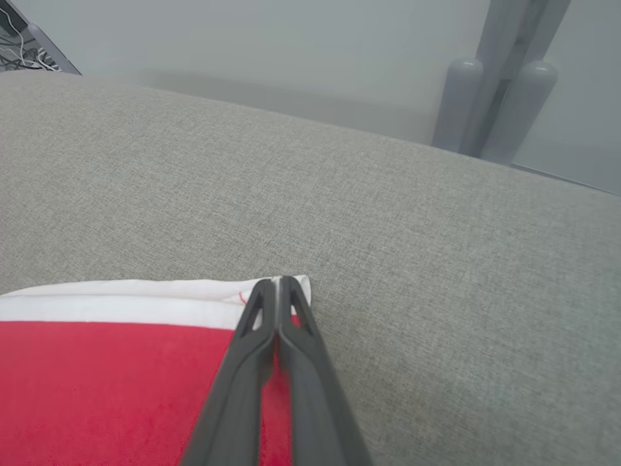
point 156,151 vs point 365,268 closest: point 365,268
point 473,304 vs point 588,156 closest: point 473,304
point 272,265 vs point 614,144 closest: point 272,265
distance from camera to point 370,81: 44 cm
